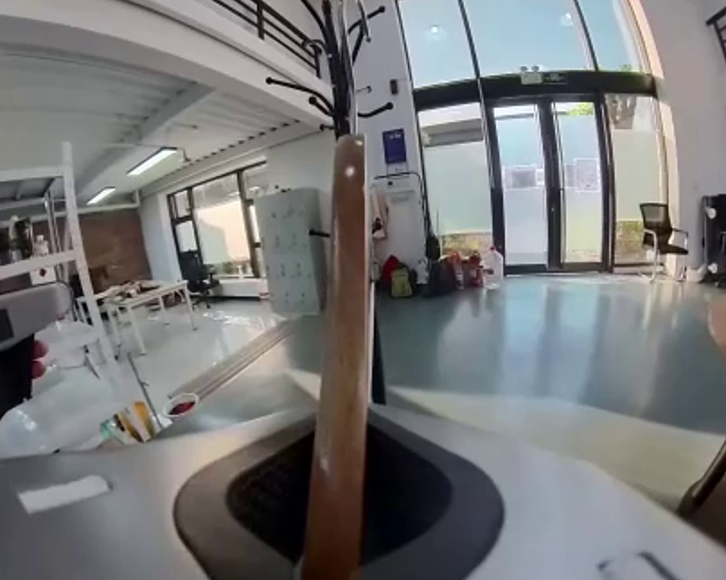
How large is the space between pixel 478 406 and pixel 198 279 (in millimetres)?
5231

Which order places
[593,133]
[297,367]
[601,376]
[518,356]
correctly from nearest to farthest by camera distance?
[601,376] < [518,356] < [297,367] < [593,133]

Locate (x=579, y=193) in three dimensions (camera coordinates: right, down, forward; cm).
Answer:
(284.2, -122.2, 288.7)

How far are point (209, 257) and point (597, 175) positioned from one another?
6.630 meters

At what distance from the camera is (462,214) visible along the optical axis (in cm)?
341.3

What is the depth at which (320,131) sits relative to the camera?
341.7cm

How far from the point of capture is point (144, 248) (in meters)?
5.160

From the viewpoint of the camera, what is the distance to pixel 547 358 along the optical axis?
1.713 meters

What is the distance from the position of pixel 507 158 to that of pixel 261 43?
3.098 meters

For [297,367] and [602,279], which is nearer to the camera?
[297,367]

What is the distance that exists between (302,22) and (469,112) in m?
2.677

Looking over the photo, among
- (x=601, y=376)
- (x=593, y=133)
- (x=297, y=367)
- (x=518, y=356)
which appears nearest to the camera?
(x=601, y=376)

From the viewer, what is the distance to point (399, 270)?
10.573 feet

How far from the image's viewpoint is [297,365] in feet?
7.243

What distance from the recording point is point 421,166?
320.7 cm

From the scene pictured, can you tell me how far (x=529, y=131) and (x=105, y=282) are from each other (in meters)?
7.068

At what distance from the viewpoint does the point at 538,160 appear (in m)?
2.947

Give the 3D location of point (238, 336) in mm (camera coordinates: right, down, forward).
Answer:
(-1528, 588, 3146)

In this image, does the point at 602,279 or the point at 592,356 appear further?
the point at 602,279

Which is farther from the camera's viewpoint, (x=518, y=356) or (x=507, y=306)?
(x=507, y=306)

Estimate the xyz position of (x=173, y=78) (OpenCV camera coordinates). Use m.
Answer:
(-1.672, -1.846, 1.679)

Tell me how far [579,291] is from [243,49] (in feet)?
13.344

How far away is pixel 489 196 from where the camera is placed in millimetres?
3247
